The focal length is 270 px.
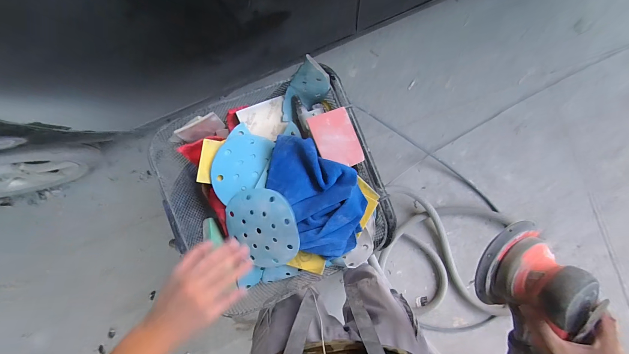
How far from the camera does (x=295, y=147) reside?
0.457 meters

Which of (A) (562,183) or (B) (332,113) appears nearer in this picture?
(B) (332,113)

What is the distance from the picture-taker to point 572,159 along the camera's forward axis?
1.167 m

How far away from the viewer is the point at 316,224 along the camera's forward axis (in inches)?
17.50

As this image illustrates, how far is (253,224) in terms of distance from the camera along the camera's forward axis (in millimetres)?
452

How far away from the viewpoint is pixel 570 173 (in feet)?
3.857

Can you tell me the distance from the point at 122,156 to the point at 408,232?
1.450m

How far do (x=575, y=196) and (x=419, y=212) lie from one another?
0.682 m

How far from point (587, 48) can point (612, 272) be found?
100.1 cm

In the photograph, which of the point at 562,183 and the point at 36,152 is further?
the point at 562,183

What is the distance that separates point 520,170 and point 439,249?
0.515m

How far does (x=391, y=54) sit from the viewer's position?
1.237m

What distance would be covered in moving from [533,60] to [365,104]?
29.41 inches

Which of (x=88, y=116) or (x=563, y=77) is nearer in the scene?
(x=88, y=116)

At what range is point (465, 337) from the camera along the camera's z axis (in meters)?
1.273

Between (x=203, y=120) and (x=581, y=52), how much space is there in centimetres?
159.2

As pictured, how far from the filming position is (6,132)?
768 mm

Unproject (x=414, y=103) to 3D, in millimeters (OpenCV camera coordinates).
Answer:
(461, -338, 1239)

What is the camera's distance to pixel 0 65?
0.654 meters

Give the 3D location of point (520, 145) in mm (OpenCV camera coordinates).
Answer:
(923, -142, 1206)

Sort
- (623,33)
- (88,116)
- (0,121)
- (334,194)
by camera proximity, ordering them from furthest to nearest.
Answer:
(623,33)
(88,116)
(0,121)
(334,194)

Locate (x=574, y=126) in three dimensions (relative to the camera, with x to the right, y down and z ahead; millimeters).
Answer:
(1114, -216, 1149)

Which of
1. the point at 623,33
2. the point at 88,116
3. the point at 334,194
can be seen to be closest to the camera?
the point at 334,194
